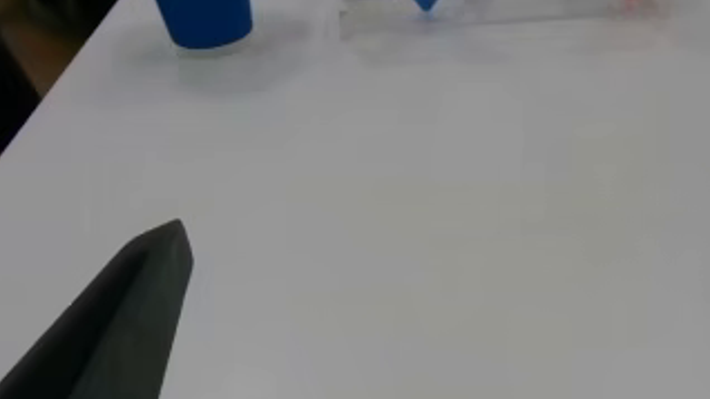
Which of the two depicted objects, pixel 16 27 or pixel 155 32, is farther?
pixel 16 27

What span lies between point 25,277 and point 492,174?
0.773 ft

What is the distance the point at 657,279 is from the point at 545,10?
0.923 feet

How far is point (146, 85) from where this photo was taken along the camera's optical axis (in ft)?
1.650

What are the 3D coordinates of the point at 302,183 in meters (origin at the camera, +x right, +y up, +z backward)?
(-0.027, 0.007, -0.391)

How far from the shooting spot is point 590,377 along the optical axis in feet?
0.868

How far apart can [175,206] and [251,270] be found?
72 millimetres

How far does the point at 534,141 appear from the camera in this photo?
0.400m

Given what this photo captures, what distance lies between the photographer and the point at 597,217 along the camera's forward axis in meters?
0.342

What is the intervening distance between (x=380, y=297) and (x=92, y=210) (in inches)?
6.79

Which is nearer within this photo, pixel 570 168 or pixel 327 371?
pixel 327 371

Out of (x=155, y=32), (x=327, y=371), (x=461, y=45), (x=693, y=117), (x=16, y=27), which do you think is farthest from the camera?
(x=16, y=27)

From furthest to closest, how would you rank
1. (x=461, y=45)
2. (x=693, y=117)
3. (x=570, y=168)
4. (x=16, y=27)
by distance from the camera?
(x=16, y=27) → (x=461, y=45) → (x=693, y=117) → (x=570, y=168)

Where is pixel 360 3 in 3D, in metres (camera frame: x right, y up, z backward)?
(0.006, 0.142, -0.544)

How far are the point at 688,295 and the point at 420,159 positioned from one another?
6.33 inches

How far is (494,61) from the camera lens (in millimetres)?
482

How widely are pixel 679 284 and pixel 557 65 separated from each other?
0.209m

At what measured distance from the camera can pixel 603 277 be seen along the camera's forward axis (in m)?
0.308

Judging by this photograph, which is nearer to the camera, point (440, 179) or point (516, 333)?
point (516, 333)

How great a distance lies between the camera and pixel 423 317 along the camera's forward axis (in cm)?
30.1

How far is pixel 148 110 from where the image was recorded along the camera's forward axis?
47.4cm

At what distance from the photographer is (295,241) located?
0.353m

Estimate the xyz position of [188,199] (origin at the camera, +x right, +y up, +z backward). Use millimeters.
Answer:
(-87, -1, -391)
